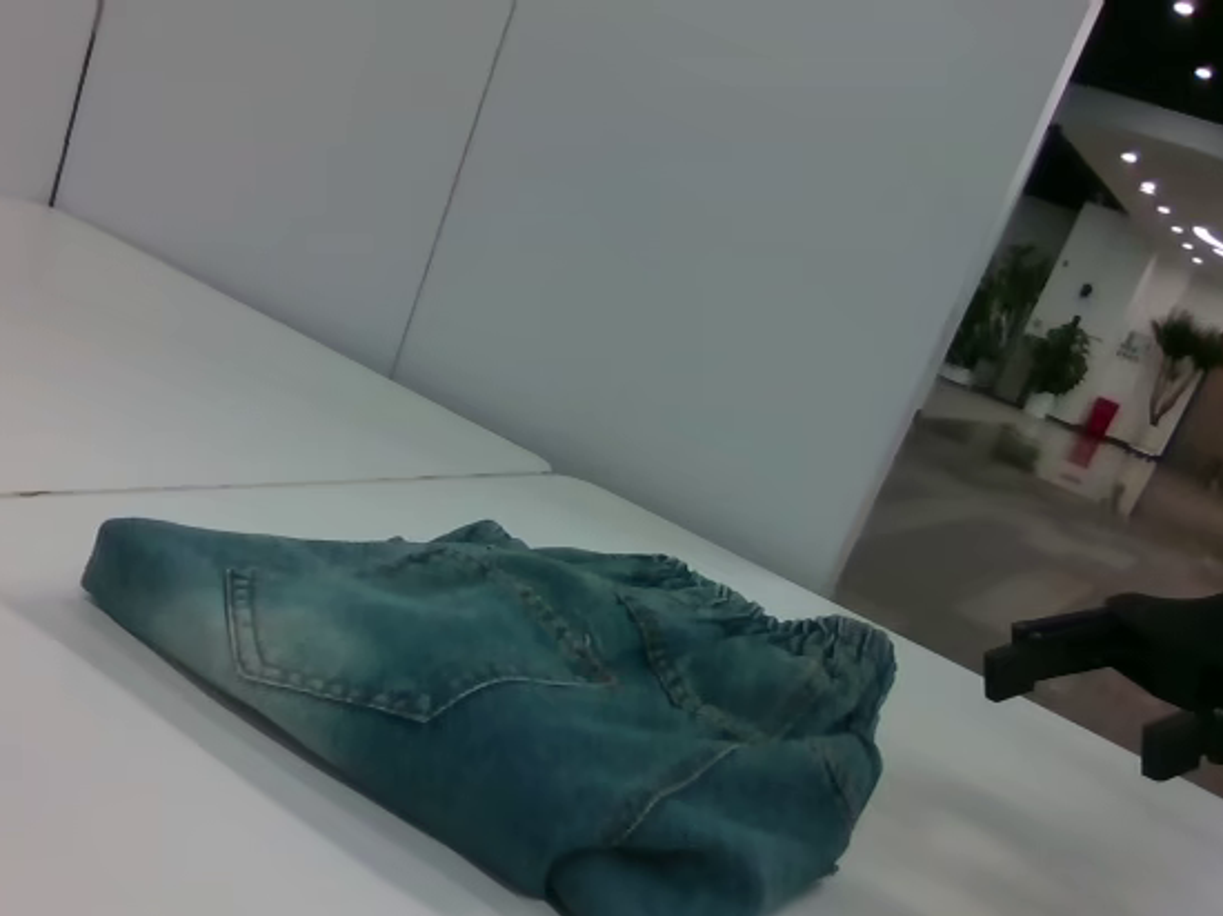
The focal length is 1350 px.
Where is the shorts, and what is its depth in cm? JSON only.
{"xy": [519, 710], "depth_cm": 42.7}
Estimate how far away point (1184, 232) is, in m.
4.525
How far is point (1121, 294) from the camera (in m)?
4.651
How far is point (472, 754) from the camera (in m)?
0.418
